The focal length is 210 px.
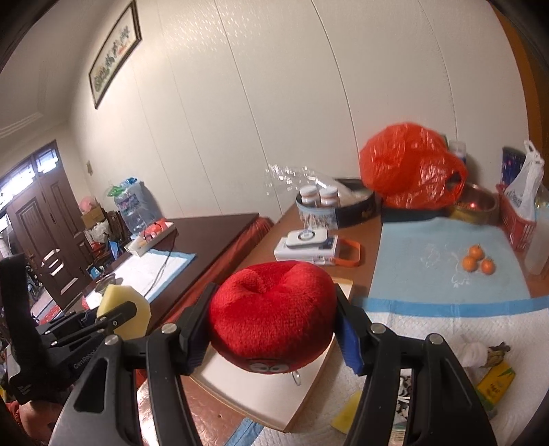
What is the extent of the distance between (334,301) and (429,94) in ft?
2.531

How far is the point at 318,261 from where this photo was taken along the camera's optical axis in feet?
1.546

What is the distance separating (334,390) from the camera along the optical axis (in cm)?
23.0

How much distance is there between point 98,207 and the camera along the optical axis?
2444 mm

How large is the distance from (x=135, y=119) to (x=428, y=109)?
1.684m

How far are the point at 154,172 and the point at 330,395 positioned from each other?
5.216ft

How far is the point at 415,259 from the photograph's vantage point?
0.390 meters

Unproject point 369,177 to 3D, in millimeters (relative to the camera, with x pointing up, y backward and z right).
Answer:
(149, -525, 264)

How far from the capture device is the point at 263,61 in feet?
2.054

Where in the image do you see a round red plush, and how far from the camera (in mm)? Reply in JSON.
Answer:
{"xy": [271, 285], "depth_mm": 101}

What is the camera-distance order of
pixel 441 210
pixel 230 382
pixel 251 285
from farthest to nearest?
pixel 441 210 > pixel 230 382 > pixel 251 285

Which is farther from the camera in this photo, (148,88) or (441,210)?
(148,88)

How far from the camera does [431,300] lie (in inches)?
11.46

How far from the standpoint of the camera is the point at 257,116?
2.571 ft

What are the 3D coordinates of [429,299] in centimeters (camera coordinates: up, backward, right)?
(-12.3, -29.6, 28.7)

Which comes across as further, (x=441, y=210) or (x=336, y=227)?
(x=336, y=227)

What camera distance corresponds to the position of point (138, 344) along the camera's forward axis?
65mm

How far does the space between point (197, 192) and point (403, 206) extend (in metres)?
1.100
